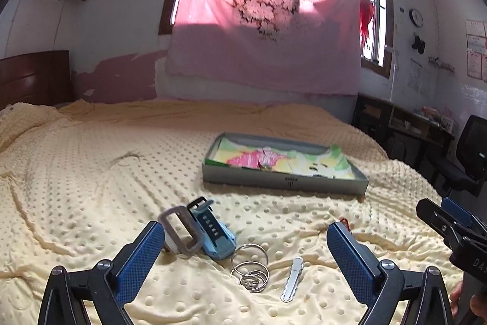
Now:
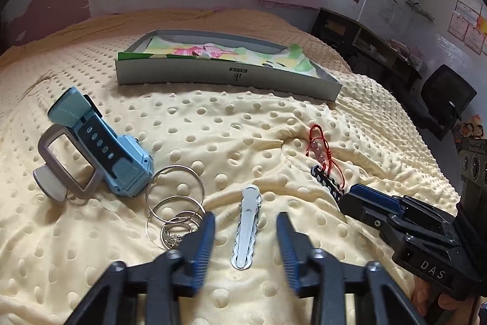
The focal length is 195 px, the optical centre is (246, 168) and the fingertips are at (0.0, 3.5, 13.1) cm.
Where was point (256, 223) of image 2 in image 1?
[298, 278]
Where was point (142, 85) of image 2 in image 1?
[222, 185]
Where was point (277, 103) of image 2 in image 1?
[317, 204]
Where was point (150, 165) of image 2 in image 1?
[235, 242]
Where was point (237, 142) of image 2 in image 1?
[289, 232]
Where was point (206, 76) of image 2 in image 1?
[268, 183]
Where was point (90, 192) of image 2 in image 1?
[193, 252]
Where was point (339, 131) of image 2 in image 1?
[361, 221]
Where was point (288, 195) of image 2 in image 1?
[318, 264]
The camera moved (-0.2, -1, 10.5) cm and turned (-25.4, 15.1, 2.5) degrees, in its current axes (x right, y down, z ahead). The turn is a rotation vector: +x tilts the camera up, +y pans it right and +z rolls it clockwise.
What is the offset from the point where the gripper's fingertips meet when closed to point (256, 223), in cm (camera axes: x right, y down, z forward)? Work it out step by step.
In image 1: (298, 278)
Lens distortion: too large to triangulate
Depth: about 12.6 cm
Right of the camera: about 0.7 cm
Down from the camera: about 3.7 cm
Offset = (right, down, depth) - fingertips = (0.7, 3.7, 12.6) - (0.0, 3.5, 13.1) = (0.7, 0.2, -0.5) cm
Is that point where the fingertips would close? yes
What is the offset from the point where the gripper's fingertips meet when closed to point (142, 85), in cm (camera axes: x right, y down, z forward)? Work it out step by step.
In image 1: (222, 185)
Lens distortion: too large to triangulate
Depth: about 20.5 cm
Right of the camera: about -13.1 cm
Down from the camera: about -10.4 cm
Offset = (right, down, depth) - fingertips = (-13.1, -10.4, 20.5) - (0.0, 3.5, 13.1) = (-13.1, -13.9, 7.4) cm
Is that point where the fingertips would close? no
